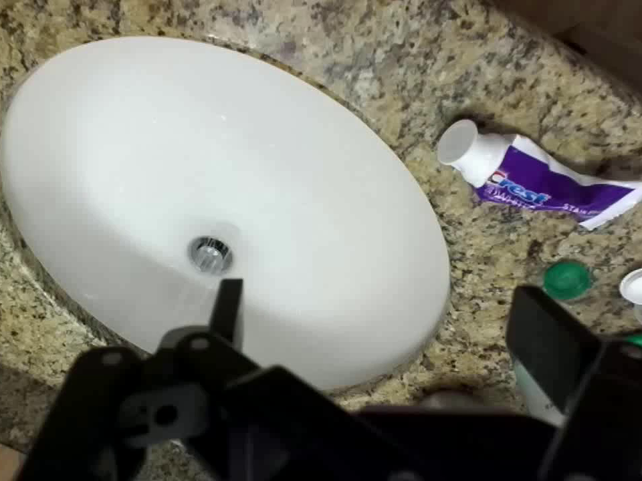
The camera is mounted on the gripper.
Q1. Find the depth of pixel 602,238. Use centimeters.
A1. ~35.9 cm

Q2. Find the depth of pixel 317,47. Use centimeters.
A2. ~31.7 cm

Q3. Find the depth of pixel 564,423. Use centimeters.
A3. ~8.8 cm

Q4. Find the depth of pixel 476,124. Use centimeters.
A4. ~32.9 cm

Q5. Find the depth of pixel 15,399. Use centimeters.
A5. ~51.6 cm

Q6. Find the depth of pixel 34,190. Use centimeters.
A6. ~44.3 cm

